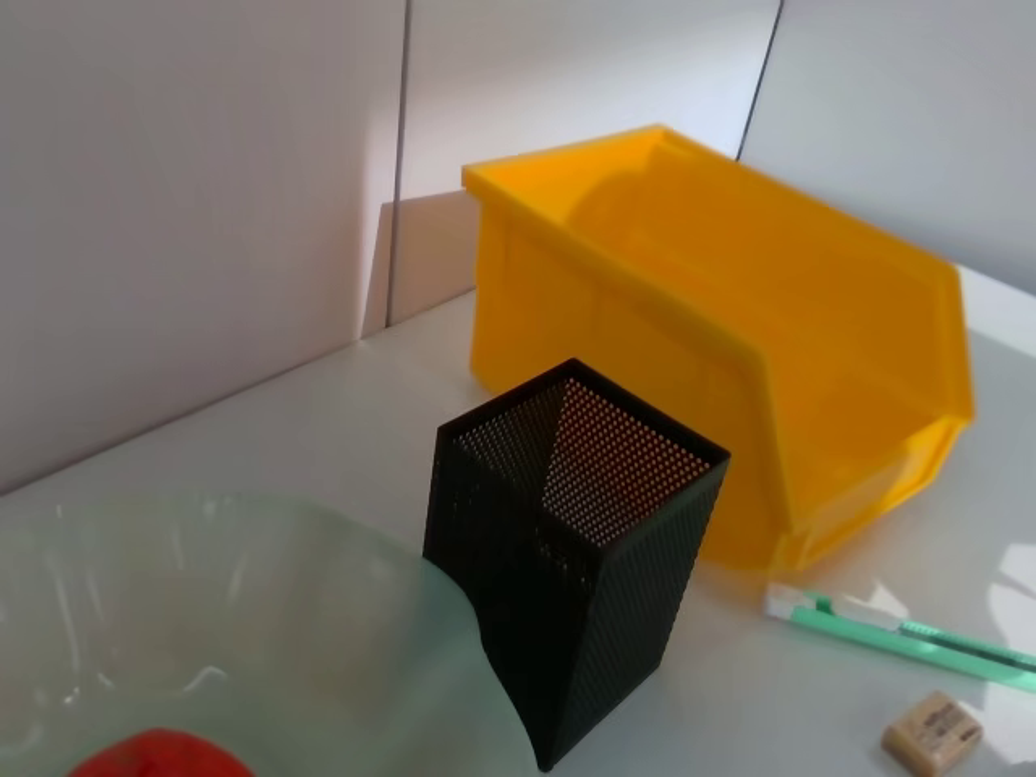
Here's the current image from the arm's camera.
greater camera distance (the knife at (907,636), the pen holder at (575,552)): knife
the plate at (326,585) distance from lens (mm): 352
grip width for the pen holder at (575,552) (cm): 9.6
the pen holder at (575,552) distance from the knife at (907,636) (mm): 191
